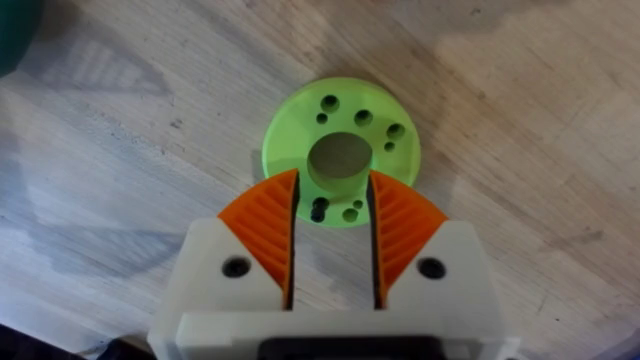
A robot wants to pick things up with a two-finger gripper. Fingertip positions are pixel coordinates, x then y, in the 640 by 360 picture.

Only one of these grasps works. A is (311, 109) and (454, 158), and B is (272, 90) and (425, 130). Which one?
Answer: B

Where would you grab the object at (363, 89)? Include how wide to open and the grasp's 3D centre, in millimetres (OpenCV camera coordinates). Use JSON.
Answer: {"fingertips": [[336, 56], [339, 144]], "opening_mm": 50, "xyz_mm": [8, -41, 205]}

